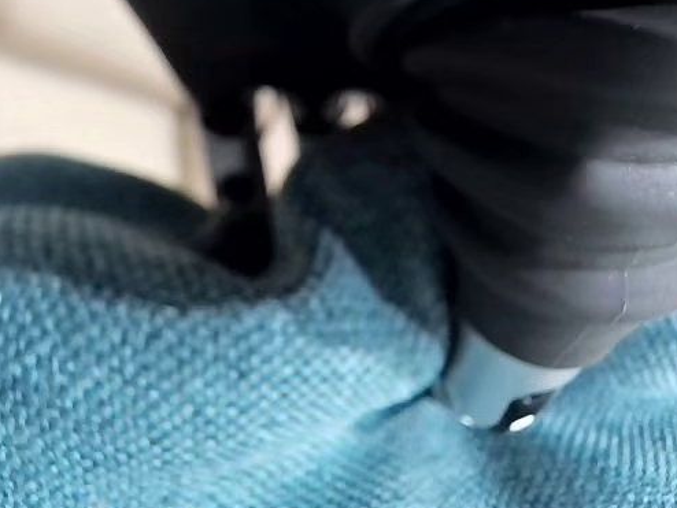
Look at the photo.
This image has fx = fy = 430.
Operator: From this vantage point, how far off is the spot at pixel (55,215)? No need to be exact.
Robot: It's about 3 in away.
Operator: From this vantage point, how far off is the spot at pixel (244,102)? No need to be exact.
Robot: It's about 4 in away.
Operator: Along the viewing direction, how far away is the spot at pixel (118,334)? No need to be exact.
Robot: The spot at pixel (118,334) sits about 3 in away.
